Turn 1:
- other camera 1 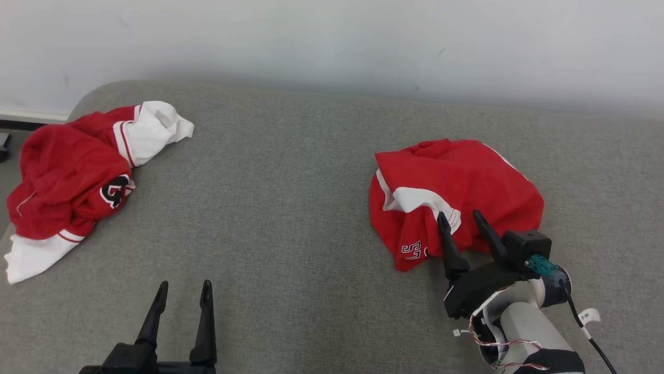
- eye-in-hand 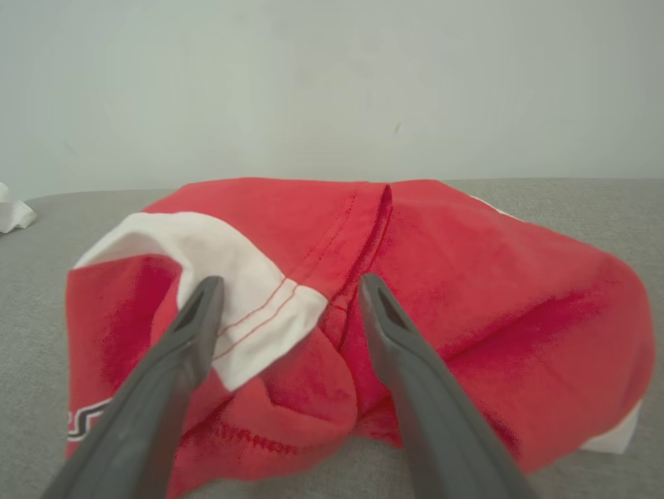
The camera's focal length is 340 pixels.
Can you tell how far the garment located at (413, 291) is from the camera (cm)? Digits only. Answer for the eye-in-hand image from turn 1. 13.4
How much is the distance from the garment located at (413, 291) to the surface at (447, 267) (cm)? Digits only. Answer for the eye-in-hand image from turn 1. 1.8
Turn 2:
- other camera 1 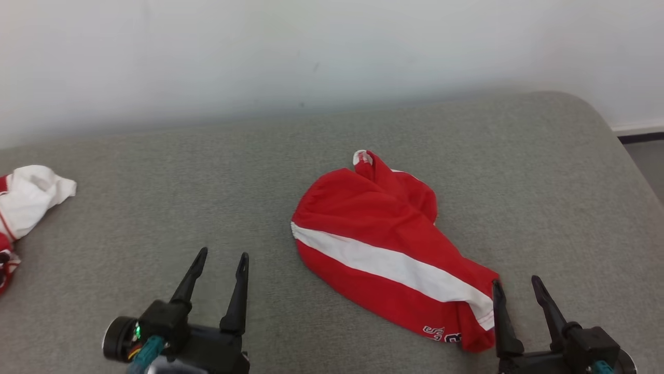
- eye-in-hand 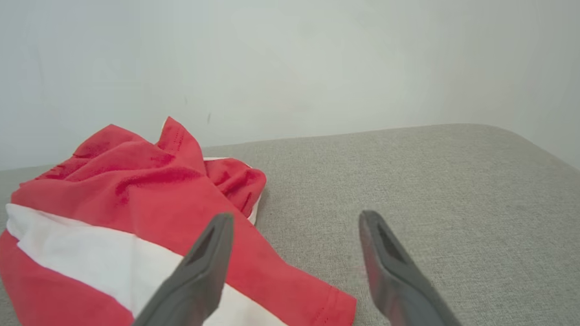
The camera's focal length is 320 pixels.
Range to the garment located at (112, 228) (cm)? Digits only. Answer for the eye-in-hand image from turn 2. 22.5
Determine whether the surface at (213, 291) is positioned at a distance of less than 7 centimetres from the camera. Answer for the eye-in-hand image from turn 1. No.
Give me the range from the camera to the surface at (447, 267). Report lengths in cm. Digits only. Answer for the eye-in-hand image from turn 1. 14.0
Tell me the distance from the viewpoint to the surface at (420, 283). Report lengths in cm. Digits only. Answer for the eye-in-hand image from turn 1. 13.7
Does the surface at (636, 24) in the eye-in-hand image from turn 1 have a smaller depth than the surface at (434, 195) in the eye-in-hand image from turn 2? No.
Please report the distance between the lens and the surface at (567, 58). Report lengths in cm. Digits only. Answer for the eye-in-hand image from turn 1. 37.3
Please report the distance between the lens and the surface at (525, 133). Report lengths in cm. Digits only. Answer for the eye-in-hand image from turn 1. 42.2
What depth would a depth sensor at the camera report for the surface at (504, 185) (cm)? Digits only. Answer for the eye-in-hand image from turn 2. 29.8
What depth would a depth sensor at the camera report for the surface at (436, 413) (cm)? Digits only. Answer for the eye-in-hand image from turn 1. 6.6
